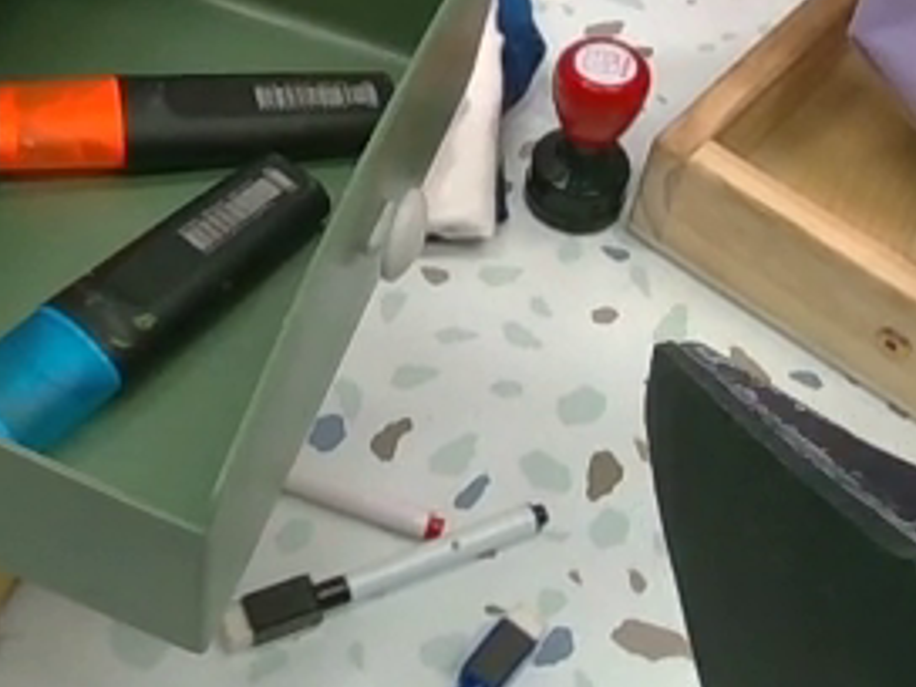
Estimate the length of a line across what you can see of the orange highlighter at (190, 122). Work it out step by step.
Actual size ≈ 2.4 cm
Edges: (188, 75), (192, 169)
Size in pixels = √((192 − 188)² + (169 − 75)²) = 94 px
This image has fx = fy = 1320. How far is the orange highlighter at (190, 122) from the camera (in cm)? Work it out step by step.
Distance = focal length × actual size ÷ size in pixels = 1320 × 2.4 ÷ 94 = 33.7 cm
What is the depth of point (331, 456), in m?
0.45
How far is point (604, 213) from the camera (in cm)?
52.1
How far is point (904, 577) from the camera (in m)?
0.09
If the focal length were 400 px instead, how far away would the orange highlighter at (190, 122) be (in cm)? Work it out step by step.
Distance = focal length × actual size ÷ size in pixels = 400 × 2.4 ÷ 94 = 10.2 cm
